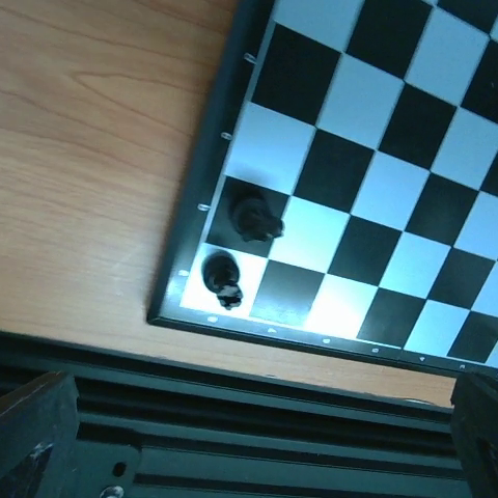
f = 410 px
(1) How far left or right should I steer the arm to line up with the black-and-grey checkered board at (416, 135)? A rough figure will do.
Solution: right: 7 cm
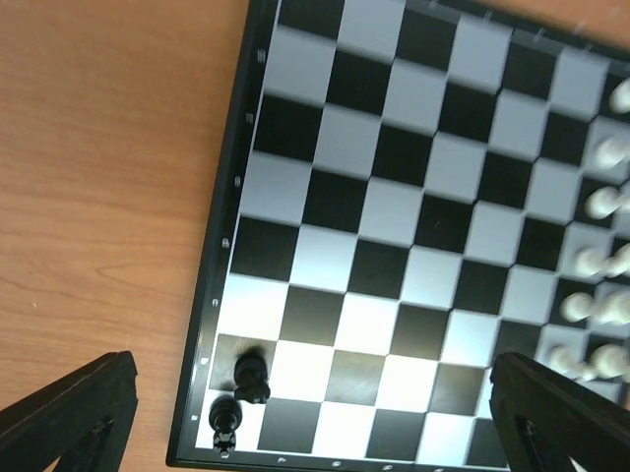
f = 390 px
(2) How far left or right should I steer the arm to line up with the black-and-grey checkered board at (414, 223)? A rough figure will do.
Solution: right: 6 cm
